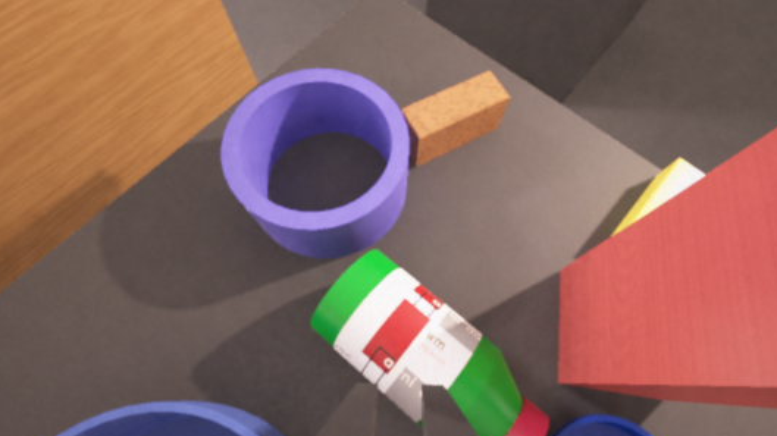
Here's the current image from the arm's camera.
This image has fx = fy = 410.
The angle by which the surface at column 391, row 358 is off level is 29 deg.
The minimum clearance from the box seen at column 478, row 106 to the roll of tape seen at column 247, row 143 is 0.6 centimeters.
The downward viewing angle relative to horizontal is 68 deg.
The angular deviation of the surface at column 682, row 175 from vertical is 90 deg.
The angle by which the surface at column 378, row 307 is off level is 1 deg.
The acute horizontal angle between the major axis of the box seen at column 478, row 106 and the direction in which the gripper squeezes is 30 deg.
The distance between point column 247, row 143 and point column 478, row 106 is 12.8 centimeters.
